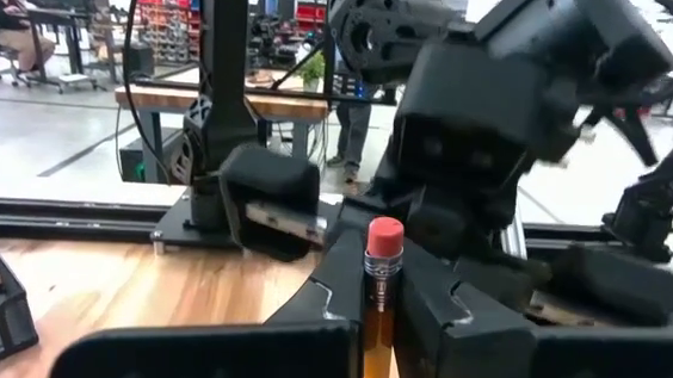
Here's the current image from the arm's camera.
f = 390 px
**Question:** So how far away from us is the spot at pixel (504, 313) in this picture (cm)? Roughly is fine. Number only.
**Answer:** 6

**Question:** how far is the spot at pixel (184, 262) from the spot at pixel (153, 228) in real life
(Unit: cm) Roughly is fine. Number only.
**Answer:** 7

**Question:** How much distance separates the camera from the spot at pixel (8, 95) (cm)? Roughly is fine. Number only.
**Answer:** 446

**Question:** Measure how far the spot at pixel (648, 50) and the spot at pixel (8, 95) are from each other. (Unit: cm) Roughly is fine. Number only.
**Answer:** 587

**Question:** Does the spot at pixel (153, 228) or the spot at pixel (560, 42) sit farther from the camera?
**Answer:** spot at pixel (153, 228)

